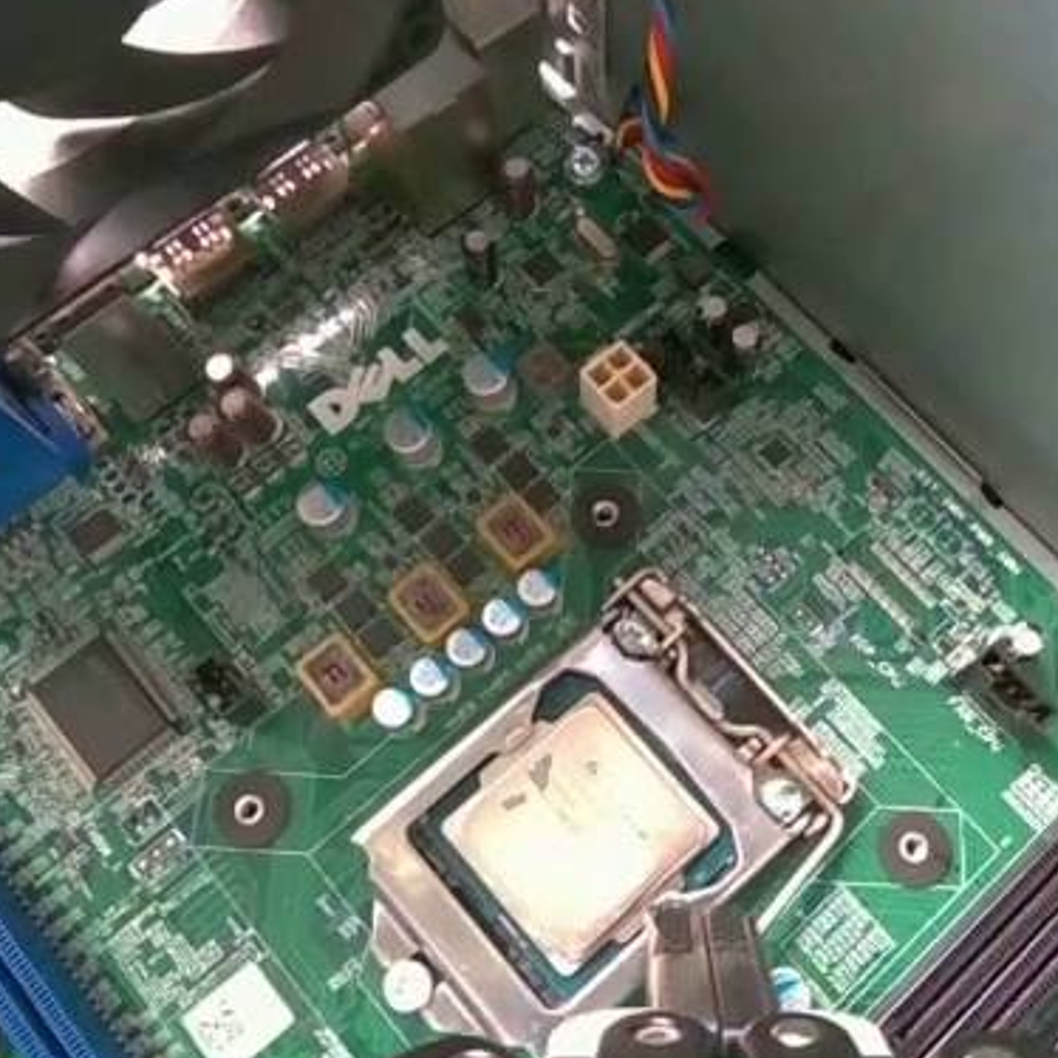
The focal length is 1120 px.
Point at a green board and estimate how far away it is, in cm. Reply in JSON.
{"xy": [813, 530], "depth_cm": 19.6}
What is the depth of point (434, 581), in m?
0.184
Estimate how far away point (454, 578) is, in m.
0.189
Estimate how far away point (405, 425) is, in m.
0.192
